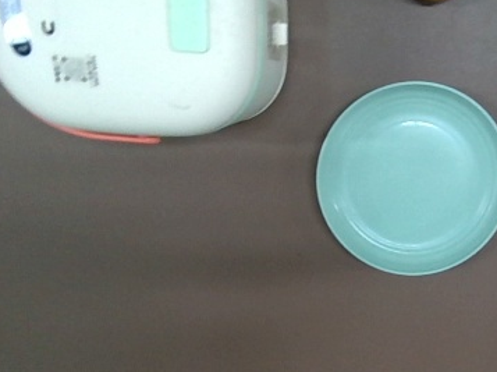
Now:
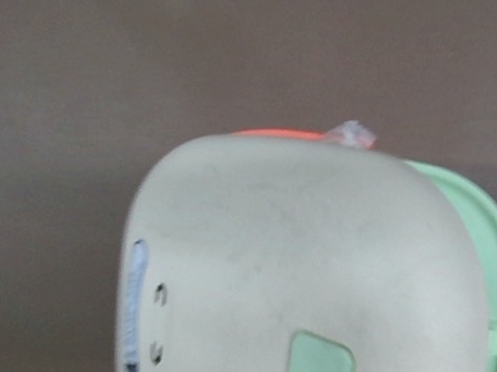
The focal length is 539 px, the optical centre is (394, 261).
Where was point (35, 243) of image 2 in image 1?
out of view
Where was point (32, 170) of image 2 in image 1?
out of view
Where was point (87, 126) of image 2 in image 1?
out of view
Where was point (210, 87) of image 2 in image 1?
out of view
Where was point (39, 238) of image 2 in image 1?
out of view
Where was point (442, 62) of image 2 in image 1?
out of view
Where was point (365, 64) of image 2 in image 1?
out of view
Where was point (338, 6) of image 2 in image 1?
out of view
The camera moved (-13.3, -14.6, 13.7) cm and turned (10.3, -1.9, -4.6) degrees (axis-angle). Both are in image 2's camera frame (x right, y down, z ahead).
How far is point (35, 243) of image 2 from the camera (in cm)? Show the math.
Same point in image 1: out of view, so can't triangulate
Estimated depth: about 44.2 cm
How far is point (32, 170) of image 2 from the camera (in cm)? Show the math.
Same point in image 1: out of view, so can't triangulate
Estimated depth: about 43.5 cm
